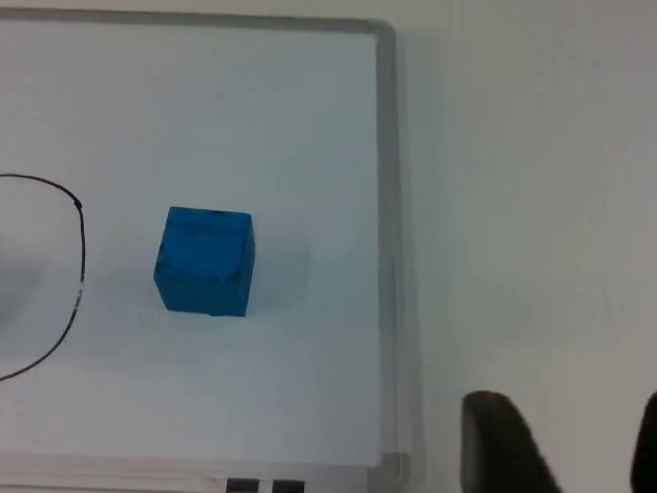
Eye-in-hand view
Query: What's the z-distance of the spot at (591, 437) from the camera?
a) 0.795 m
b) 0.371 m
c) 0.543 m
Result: b
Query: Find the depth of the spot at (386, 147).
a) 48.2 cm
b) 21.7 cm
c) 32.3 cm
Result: a
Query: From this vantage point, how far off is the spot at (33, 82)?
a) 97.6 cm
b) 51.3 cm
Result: b
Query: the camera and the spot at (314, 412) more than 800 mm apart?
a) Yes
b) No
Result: b
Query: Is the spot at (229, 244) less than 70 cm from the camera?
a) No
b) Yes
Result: b
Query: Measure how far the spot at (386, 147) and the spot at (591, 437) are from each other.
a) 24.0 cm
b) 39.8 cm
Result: a
